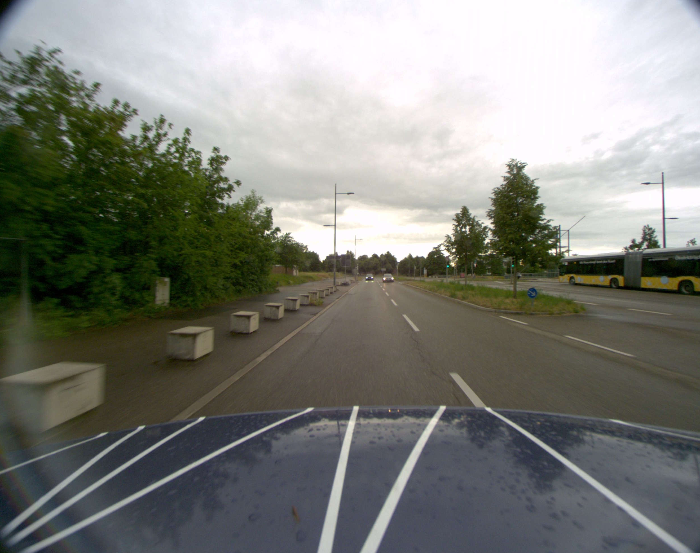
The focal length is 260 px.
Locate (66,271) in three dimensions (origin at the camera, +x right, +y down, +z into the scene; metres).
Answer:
(-6.58, -0.11, 6.15)

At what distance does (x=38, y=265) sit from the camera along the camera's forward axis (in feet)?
18.0

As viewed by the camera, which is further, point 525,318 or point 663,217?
point 663,217

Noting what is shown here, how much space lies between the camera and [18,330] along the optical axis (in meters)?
5.44

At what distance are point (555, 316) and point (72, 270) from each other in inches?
550

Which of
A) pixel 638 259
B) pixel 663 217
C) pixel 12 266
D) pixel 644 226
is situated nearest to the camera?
pixel 12 266

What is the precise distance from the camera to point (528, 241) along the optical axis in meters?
12.3

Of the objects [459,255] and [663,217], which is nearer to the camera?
[459,255]

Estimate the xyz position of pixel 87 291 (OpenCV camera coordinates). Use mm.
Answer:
(-6690, 378, 6741)

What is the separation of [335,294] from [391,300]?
18.4 feet

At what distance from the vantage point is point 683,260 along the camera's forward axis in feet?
56.1

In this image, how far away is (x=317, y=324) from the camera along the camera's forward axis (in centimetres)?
895

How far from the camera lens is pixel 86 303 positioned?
7013 mm

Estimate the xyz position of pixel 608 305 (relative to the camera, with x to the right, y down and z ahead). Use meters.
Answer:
(13.39, 1.52, 12.88)

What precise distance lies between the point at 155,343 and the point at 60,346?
68.0 inches

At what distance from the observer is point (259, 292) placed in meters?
16.4

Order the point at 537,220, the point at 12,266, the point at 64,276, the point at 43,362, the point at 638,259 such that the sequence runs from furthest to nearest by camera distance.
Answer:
the point at 638,259, the point at 537,220, the point at 12,266, the point at 64,276, the point at 43,362

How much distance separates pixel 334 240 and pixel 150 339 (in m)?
19.1

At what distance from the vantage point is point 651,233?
1323 inches

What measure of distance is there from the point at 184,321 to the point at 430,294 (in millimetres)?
16237

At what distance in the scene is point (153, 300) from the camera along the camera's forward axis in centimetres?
897

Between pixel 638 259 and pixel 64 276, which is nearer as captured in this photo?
pixel 64 276

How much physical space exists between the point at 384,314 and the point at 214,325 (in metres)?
6.31
